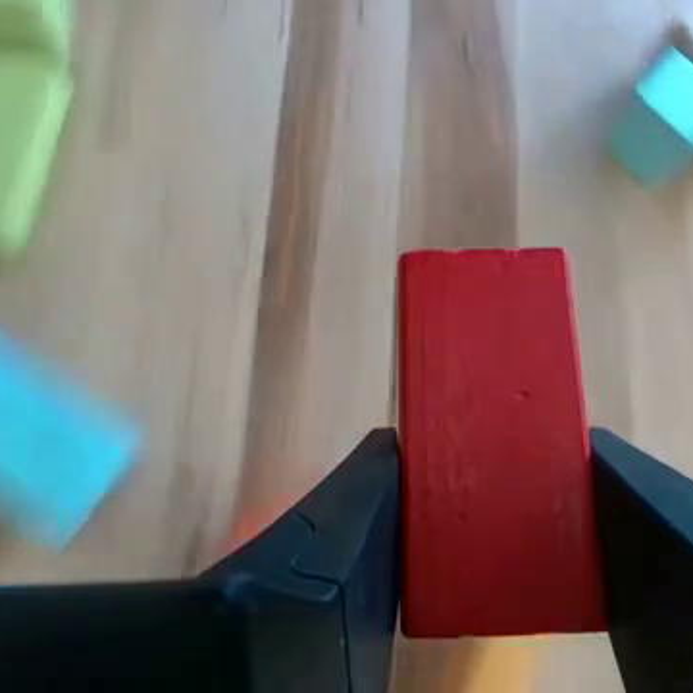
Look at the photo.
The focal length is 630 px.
Prompt: How far from the camera would you say the red block @ (497,491) is? (Unit: cm) Roughly is fine.
Response: 9

Prompt: How wide do my fingers need to spread to hold the red block @ (497,491)? (Unit: cm) Roughly is fine.
Response: 3

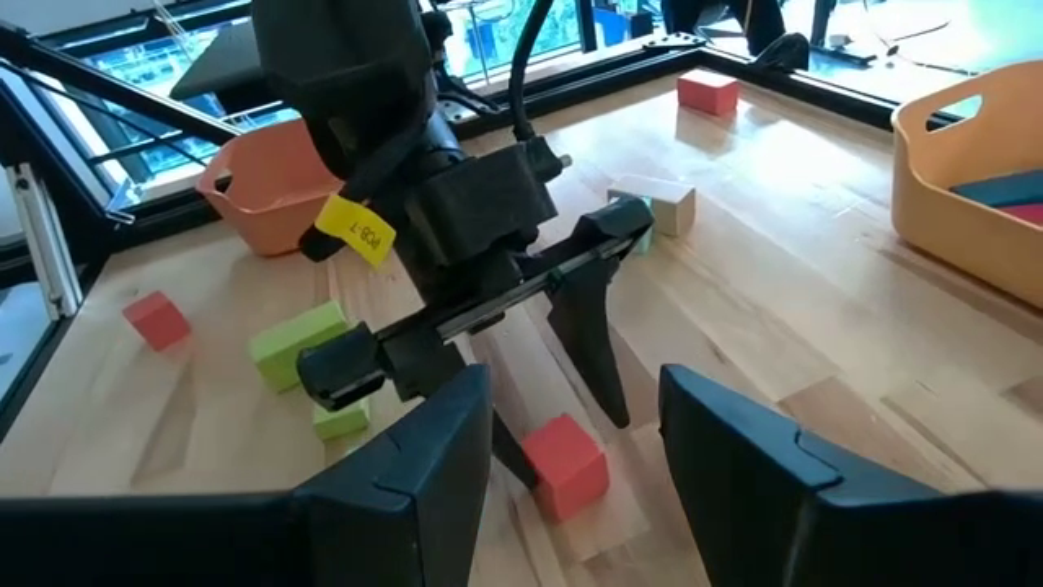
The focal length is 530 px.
Prompt: How far from the camera would you say the red bar-shaped block @ (708,90) is? (Unit: cm) Roughly is fine.
Response: 54

Prompt: How wide do my fingers need to spread to hold the red bar-shaped block @ (708,90)? (Unit: cm) Roughly is fine.
Response: 4

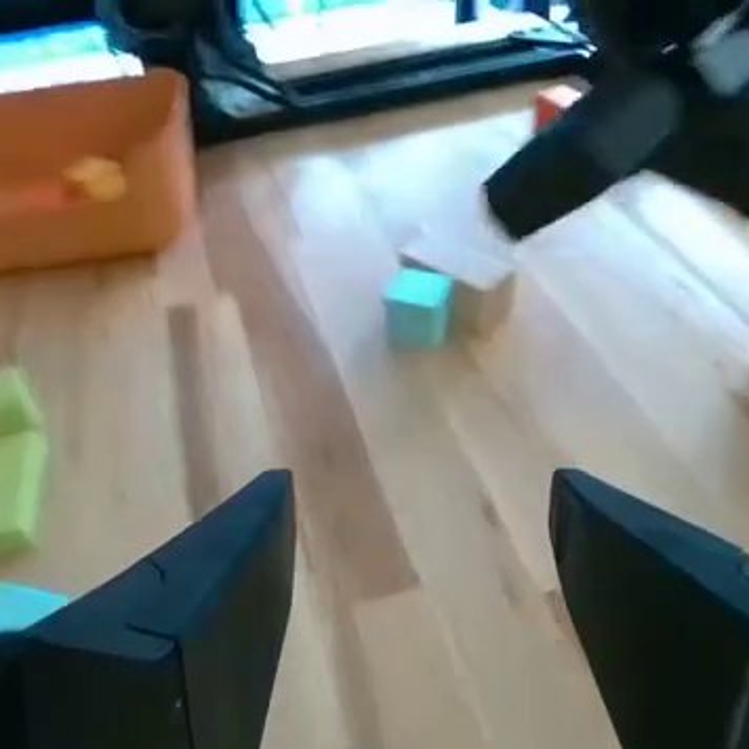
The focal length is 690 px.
Prompt: How far from the camera would you say the light green bar block @ (5,484) is? (Unit: cm) Roughly is fine.
Response: 31

Prompt: How wide do my fingers need to spread to hold the teal block @ (417,295)? (Unit: cm) Roughly is fine.
Response: 3

